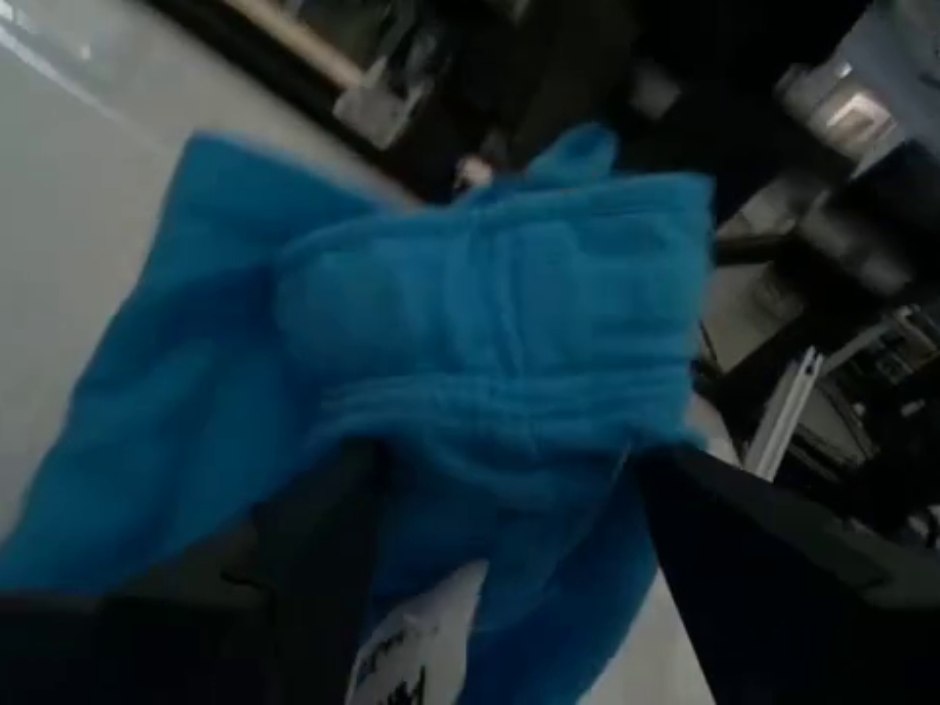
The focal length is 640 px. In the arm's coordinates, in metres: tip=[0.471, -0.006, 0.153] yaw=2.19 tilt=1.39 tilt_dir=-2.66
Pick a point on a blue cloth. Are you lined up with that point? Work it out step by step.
Blue cloth: at (469, 329)
Where the gripper would land, going straight down: (530, 469)
Error right in the picture ~ -0.022 m
Error up in the picture ~ 0.008 m
Picture right, in the arm's axes = (cos(yaw), sin(yaw)) = (cos(2.19), sin(2.19)) = (-0.580, 0.814)
Picture up, in the arm's axes = (-sin(yaw), cos(yaw)) = (-0.814, -0.580)
Move = error right * picture right + error up * picture up = -0.022 * (-0.580, 0.814) + 0.008 * (-0.814, -0.580) = (0.006, -0.023) m
Target = tip + move = (0.471, -0.006) + (0.006, -0.023) = (0.477, -0.029) m
Length of the move = sqrt(0.006**2 + (-0.023)**2) = 0.024 m
Lined up (within 0.02 m)? 0.024 >= 0.02, so no
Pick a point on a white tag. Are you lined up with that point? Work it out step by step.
White tag: at (412, 657)
Where the gripper would land, going straight down: (530, 469)
Error right in the picture ~ -0.003 m
Error up in the picture ~ -0.020 m
Picture right, in the arm's axes = (cos(yaw), sin(yaw)) = (cos(2.19), sin(2.19)) = (-0.580, 0.814)
Picture up, in the arm's axes = (-sin(yaw), cos(yaw)) = (-0.814, -0.580)
Move = error right * picture right + error up * picture up = -0.003 * (-0.580, 0.814) + (-0.020) * (-0.814, -0.580) = (0.018, 0.009) m
Target = tip + move = (0.471, -0.006) + (0.018, 0.009) = (0.489, 0.003) m
Length of the move = sqrt(0.018**2 + 0.009**2) = 0.02012 m
Lined up (within 0.02 m)? 0.02012 >= 0.02, so no
